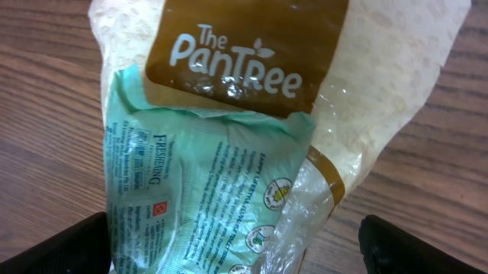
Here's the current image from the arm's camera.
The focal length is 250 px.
<question>Measure the sideways offset of the packet @ (367, 65) from the jaws.
A) 5 cm left
B) 5 cm right</question>
<answer>B</answer>
<question>fingertips to the packet @ (367, 65), forward component along the approach axis only?
A) 2 cm
B) 4 cm
C) 1 cm
D) 7 cm</question>
<answer>B</answer>
